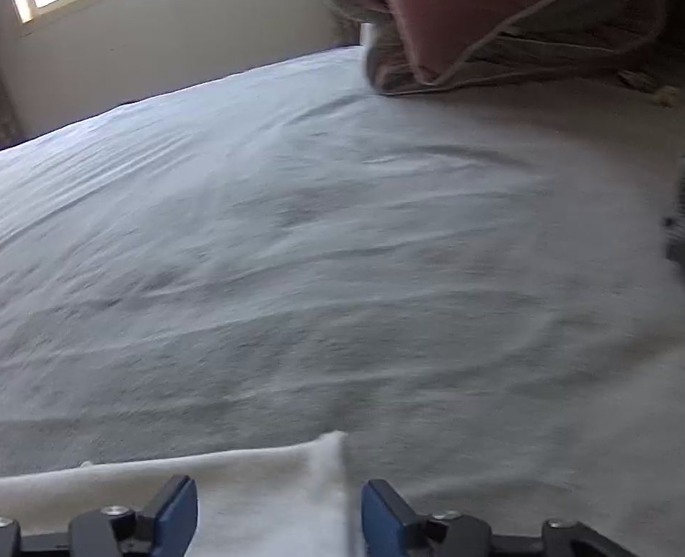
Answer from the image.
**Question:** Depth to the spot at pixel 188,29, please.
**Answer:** About 216 cm.

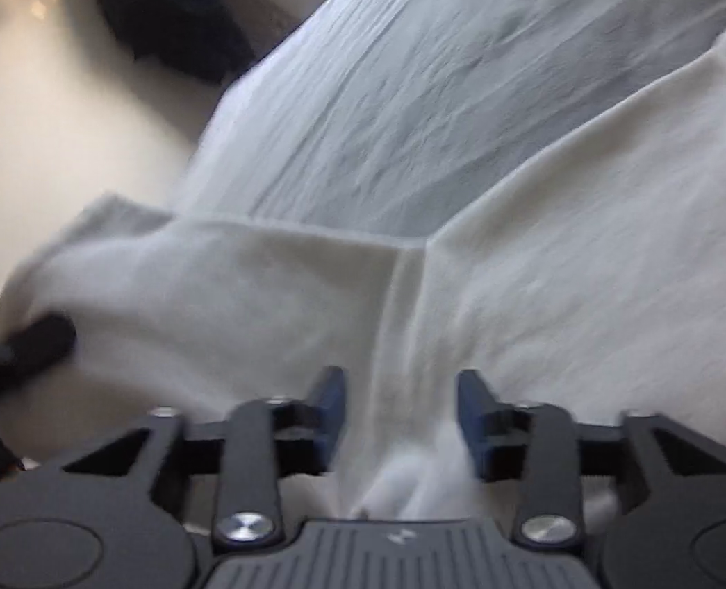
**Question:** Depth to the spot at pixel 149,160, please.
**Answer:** About 223 cm.

